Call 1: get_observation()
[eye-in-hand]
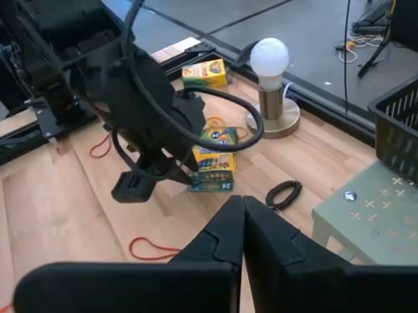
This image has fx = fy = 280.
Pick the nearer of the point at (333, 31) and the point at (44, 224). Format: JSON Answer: {"estimate": "point at (44, 224)"}
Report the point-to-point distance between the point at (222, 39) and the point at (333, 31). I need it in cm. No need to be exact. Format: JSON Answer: {"estimate_cm": 103}
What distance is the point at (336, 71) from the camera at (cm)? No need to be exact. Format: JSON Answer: {"estimate_cm": 204}
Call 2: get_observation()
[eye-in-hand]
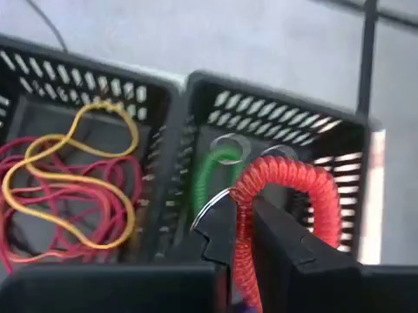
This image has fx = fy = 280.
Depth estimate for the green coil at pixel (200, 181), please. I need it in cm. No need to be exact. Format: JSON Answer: {"estimate_cm": 18}
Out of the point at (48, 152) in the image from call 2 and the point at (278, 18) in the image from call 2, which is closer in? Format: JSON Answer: {"estimate": "point at (48, 152) in the image from call 2"}
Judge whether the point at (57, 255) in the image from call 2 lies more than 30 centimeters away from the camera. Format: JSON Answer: {"estimate": false}
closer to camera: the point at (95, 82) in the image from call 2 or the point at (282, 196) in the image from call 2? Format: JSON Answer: {"estimate": "point at (95, 82) in the image from call 2"}
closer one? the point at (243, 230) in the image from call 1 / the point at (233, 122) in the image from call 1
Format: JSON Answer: {"estimate": "point at (243, 230) in the image from call 1"}
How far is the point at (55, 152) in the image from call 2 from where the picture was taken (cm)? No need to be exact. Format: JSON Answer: {"estimate_cm": 17}
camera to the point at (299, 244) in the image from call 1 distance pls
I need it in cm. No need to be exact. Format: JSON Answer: {"estimate_cm": 7}
